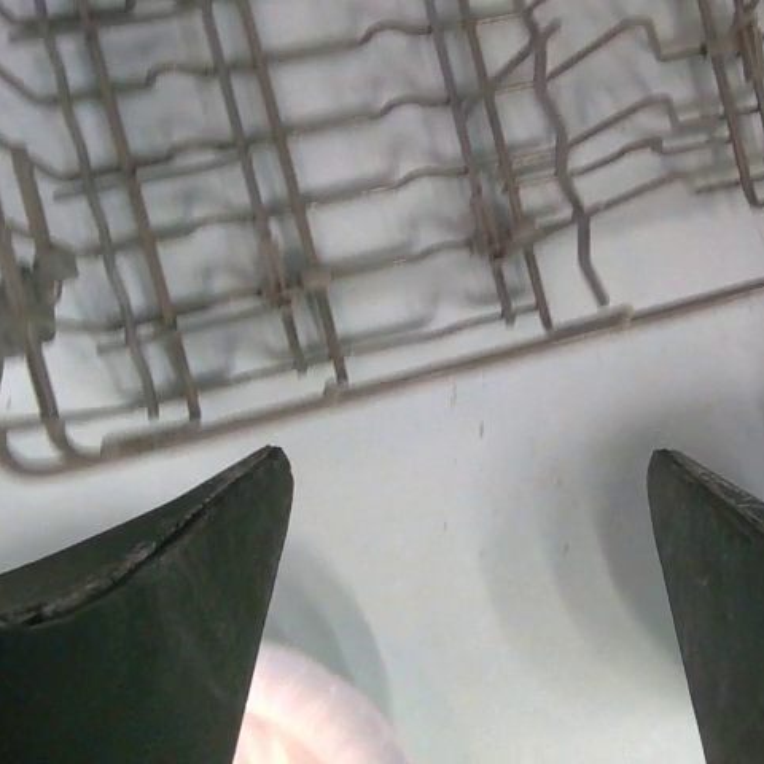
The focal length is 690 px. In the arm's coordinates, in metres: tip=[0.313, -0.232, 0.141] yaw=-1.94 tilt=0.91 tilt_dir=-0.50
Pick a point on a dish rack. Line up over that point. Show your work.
Dish rack: pixel (284, 206)
Spot straight below the gripper: (412, 432)
Offset right in the picture ≈ -0.051 m
Offset up in the picture ≈ 0.088 m
Picture right, in the arm's axes = (cos(yaw), sin(yaw)) = (cos(-1.94), sin(-1.94)) = (-0.361, -0.933)
Picture up, in the arm's axes = (-sin(yaw), cos(yaw)) = (0.933, -0.361)
Move = offset right · picture right + offset up · picture up = -0.051 · (-0.361, -0.933) + 0.088 · (0.933, -0.361) = (0.101, 0.016) m
Target = tip + move = (0.313, -0.232) + (0.101, 0.016) = (0.414, -0.216) m
Length of the move = √(0.101² + 0.016²) = 0.102 m
Lined up before the move (within 0.02 m)? 0.102 ≥ 0.02, so no
